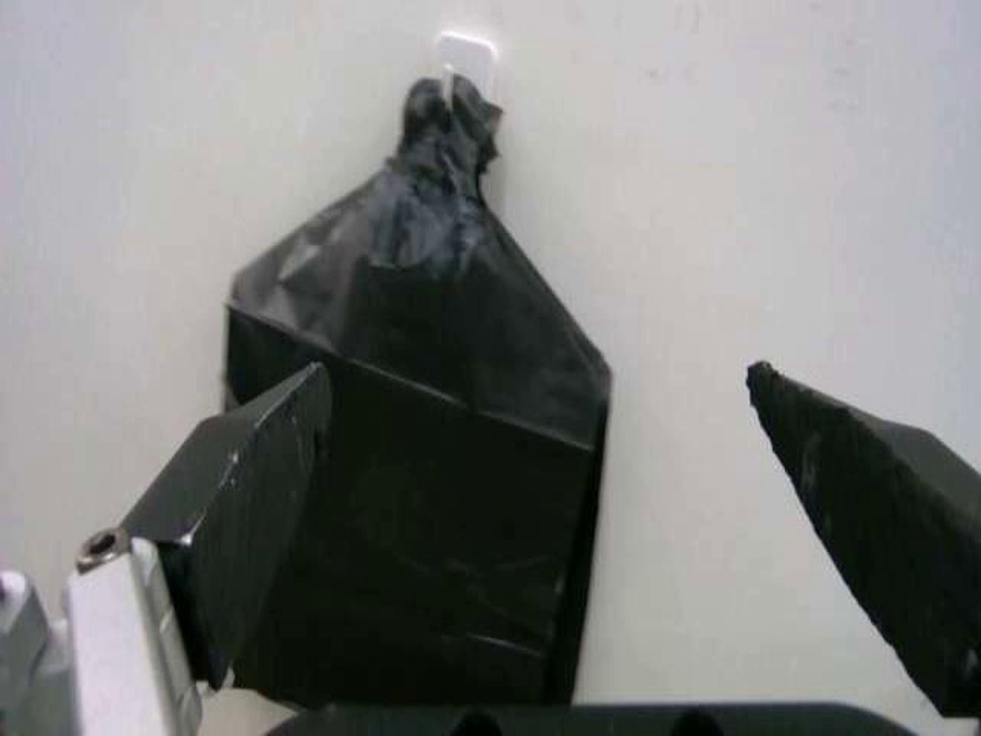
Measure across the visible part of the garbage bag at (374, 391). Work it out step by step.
Actual span ≈ 30.8 cm
Edges: (227, 394), (609, 387)
Span in pixels = √((609 - 227)² + (394 - 387)²) = 382 px
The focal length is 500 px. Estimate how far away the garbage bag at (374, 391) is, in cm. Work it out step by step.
Distance from the camera = focal length × actual span / span in pixels = 500 × 30.8 / 382 = 40.3 cm
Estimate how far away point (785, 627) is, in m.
0.396
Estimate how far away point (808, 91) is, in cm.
35.1
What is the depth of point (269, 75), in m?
0.426
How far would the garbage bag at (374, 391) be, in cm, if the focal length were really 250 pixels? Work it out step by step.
Distance from the camera = focal length × actual span / span in pixels = 250 × 30.8 / 382 = 20.2 cm
